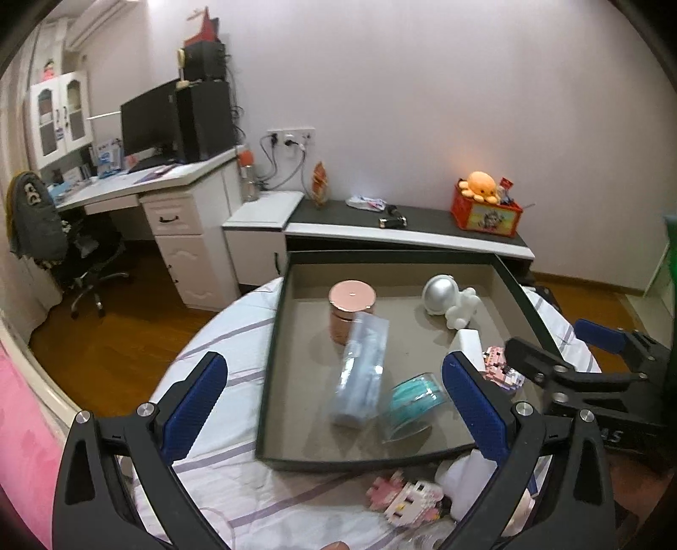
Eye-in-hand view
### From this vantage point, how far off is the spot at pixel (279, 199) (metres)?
1.275 m, roughly.

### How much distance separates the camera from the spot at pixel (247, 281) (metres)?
I'd estimate 1.296 m.

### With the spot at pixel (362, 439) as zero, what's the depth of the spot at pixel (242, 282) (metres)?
by 1.121 m

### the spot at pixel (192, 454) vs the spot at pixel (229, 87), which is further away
The spot at pixel (229, 87), it's more distant.

